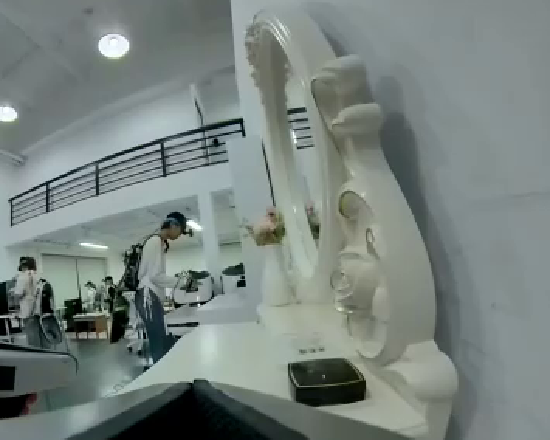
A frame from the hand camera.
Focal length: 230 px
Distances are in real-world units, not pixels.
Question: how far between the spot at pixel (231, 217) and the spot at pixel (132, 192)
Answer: approx. 1.91 meters

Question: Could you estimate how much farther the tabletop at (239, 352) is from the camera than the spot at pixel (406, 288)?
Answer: approx. 0.36 meters

